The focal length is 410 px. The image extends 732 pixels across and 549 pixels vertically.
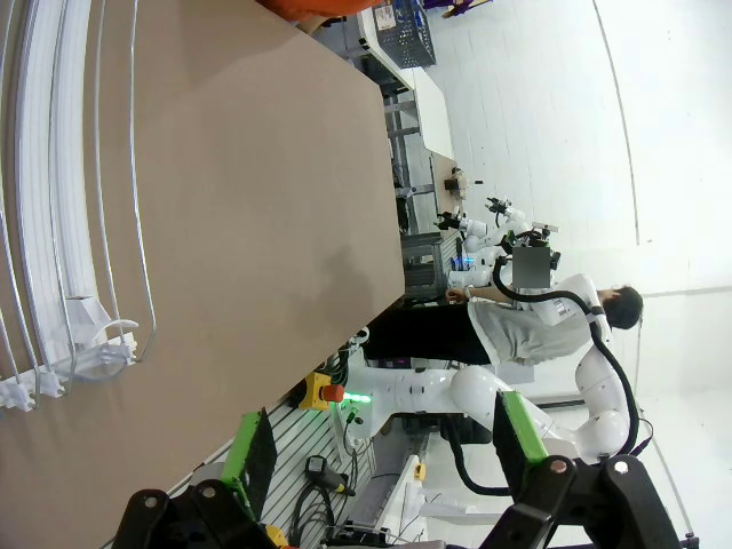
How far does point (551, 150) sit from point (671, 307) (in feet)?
7.49

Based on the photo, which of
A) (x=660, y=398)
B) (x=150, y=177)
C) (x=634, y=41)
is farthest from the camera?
(x=660, y=398)

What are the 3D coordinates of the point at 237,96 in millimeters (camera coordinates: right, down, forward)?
(-181, -264, 484)

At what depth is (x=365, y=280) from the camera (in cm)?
89.3

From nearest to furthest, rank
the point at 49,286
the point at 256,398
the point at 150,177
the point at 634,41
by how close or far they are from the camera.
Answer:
the point at 49,286, the point at 150,177, the point at 256,398, the point at 634,41

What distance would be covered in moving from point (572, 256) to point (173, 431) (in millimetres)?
4614

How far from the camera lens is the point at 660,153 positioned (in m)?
3.65

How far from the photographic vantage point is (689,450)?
9.971 feet

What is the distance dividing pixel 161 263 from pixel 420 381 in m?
0.71

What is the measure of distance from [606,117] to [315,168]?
4.46 m

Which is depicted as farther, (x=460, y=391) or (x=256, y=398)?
(x=460, y=391)

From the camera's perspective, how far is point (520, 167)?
4.26 metres

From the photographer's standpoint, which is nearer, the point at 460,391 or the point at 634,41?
the point at 460,391

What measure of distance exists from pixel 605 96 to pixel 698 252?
6.715 ft

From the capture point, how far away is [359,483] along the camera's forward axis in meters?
1.17

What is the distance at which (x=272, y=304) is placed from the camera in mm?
559

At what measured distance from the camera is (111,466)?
0.959 ft

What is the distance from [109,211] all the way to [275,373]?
32.0 centimetres

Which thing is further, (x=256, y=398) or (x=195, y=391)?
(x=256, y=398)

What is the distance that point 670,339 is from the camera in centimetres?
397.5

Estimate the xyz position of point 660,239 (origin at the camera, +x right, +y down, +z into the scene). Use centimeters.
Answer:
(320.4, -63.6, 384.0)

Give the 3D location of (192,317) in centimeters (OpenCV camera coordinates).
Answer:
(-19.4, 2.2, 41.3)

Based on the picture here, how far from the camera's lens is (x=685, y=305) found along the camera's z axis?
3.84 m
